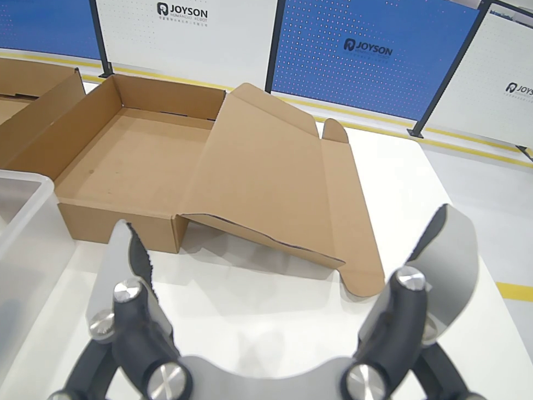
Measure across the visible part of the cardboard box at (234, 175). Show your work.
Real size ≈ 48.0 cm
Endpoints: (38, 136), (364, 202)
Size in pixels = √((364 − 38)² + (202 − 136)²) = 333 px
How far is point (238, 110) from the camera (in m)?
0.46
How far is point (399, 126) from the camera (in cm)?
249.0
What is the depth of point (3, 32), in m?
2.17
